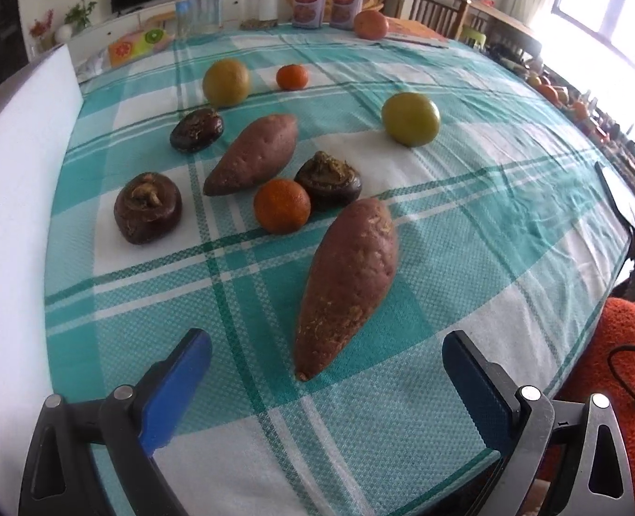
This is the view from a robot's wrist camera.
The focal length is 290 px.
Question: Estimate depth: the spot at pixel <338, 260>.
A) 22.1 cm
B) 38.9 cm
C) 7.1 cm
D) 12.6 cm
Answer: D) 12.6 cm

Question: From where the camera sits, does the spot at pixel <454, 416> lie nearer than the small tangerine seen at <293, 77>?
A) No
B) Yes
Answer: B) Yes

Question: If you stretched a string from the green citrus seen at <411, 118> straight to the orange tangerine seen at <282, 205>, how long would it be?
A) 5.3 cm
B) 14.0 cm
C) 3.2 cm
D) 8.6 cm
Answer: B) 14.0 cm

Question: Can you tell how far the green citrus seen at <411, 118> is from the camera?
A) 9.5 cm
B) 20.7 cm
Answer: B) 20.7 cm

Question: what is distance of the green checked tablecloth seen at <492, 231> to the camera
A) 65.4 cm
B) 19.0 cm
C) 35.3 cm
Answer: B) 19.0 cm

